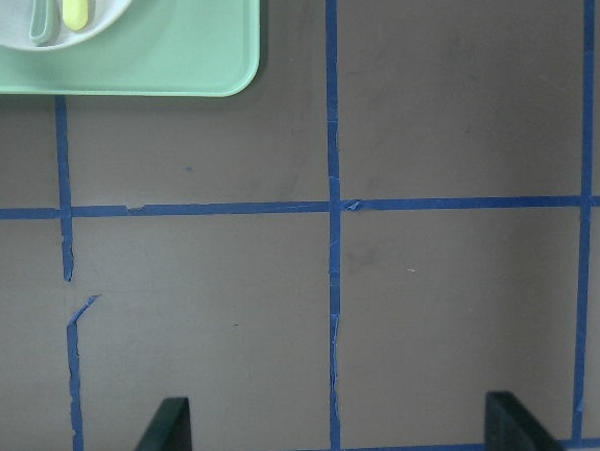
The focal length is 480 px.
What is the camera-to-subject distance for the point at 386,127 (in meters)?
0.441

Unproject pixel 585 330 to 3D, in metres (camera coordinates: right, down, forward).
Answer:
(0.275, 0.101, 0.465)

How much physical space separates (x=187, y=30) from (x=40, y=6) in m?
0.128

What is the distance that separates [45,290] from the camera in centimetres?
44.0

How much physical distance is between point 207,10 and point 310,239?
22.2cm

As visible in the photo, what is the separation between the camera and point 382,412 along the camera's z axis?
0.463 meters

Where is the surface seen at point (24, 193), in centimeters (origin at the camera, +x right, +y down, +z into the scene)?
(-24.7, -2.9, 43.2)

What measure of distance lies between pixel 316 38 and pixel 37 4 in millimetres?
244

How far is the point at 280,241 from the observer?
0.446m

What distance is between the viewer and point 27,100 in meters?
0.427

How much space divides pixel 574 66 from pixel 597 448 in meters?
0.370

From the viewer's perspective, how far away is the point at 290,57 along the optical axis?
433 mm

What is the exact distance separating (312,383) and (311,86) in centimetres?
27.6

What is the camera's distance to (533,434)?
118 millimetres

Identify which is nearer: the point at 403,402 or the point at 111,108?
the point at 111,108

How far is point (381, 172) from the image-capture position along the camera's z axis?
1.459 ft

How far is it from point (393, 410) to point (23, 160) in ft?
1.353

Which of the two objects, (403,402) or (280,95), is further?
(403,402)

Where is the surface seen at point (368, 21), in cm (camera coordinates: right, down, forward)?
(6.1, -18.1, 43.3)

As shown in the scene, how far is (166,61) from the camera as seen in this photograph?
42.8 cm
